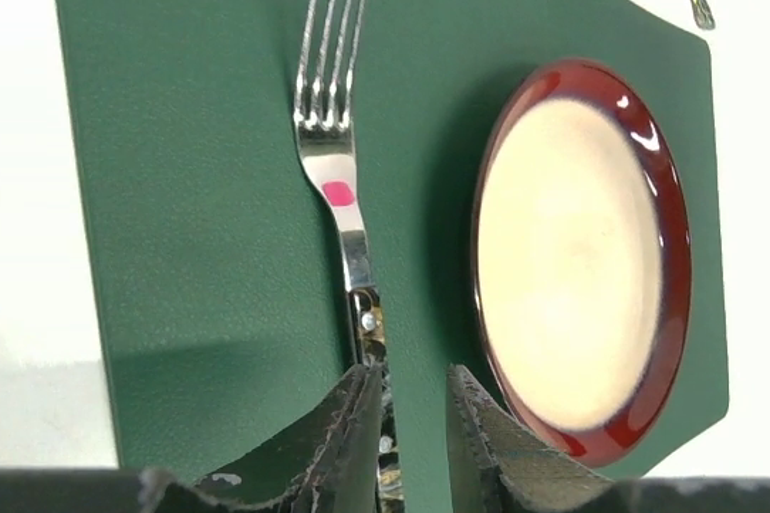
* **finger-to-fork at column 323, row 115 gap (cm):** 10
